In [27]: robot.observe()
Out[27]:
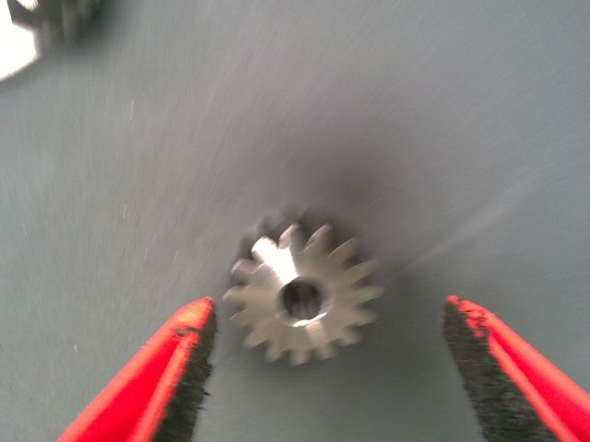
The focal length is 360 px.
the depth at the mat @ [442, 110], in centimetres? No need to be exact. Close to 14 centimetres.
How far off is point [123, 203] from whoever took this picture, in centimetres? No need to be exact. Depth: 14 centimetres.
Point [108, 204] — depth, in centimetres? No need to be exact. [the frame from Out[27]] The camera is 14 centimetres from point [108, 204].
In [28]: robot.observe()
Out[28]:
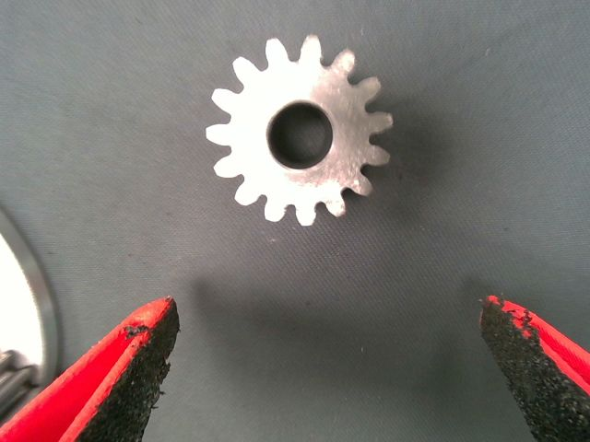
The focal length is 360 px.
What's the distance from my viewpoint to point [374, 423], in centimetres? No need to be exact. Somewhere near 14 centimetres.
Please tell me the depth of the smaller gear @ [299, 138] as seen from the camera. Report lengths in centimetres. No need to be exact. 10 centimetres.
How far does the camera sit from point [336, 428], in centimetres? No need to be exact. Close to 14 centimetres.
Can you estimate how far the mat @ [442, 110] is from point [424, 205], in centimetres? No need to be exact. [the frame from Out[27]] ~4 centimetres
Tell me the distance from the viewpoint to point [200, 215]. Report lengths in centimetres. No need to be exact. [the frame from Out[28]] Its depth is about 11 centimetres.
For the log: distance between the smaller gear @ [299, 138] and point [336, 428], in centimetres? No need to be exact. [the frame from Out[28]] Estimated: 11 centimetres.
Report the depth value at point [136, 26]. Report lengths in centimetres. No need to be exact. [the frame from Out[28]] Looks like 10 centimetres.
